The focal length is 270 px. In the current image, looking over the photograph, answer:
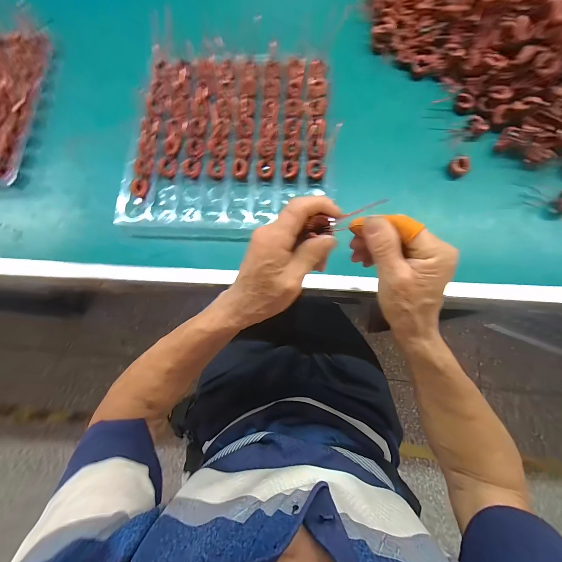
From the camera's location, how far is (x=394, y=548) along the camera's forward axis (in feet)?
0.639

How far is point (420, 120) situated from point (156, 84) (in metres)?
0.386

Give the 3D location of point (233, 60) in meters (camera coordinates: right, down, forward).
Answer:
(-0.070, -0.326, 0.395)

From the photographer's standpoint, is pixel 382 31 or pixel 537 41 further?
pixel 382 31

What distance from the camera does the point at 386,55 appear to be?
402 millimetres

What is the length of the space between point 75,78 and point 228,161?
1.040 feet

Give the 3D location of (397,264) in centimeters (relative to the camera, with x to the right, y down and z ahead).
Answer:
(9.7, -1.4, 22.2)

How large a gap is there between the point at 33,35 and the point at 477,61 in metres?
0.663

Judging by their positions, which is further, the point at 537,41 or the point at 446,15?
the point at 446,15

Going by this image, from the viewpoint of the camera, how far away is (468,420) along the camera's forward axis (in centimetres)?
26.8

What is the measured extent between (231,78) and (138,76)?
0.229 meters

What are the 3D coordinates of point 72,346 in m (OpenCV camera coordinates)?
(-0.809, 0.255, 1.035)

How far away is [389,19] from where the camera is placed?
397mm

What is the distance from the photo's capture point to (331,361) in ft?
1.432

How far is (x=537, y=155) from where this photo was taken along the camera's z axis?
1.116 feet

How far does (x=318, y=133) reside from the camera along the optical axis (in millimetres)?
358

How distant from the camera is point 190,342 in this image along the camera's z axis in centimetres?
26.6

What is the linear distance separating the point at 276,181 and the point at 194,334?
0.227 metres

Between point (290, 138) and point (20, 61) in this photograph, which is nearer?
point (290, 138)

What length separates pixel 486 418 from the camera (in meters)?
0.270

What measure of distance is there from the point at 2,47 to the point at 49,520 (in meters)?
0.635
